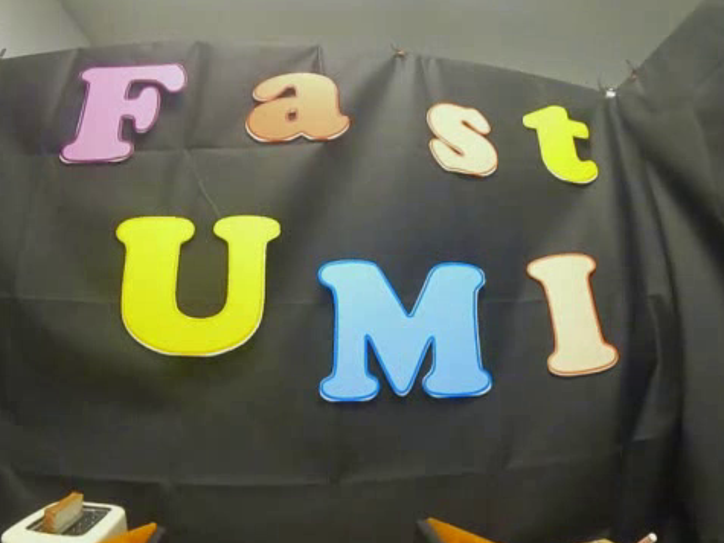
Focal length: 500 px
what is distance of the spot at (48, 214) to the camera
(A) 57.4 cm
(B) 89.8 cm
B
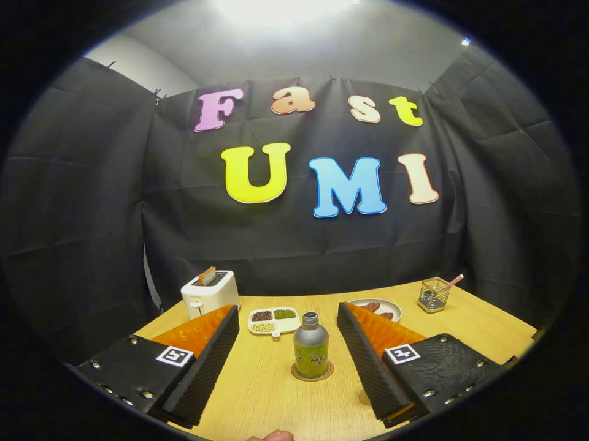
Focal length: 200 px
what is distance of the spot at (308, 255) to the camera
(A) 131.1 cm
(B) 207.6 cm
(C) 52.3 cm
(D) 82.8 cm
D
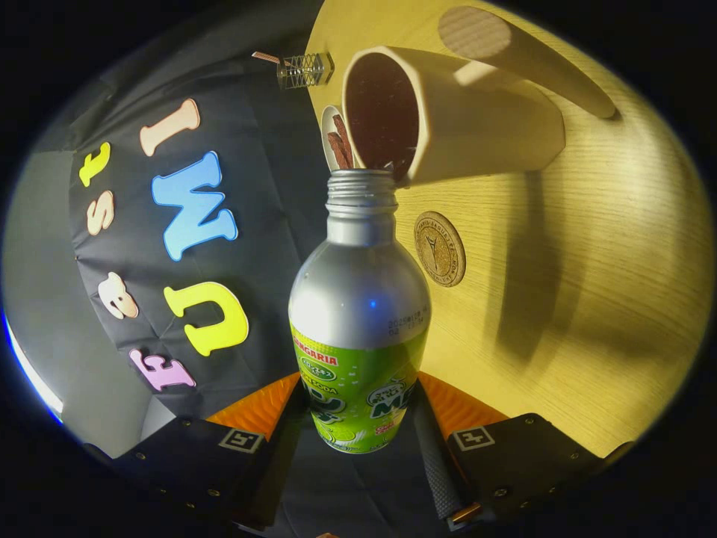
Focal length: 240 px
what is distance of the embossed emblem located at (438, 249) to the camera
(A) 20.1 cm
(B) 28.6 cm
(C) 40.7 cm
B
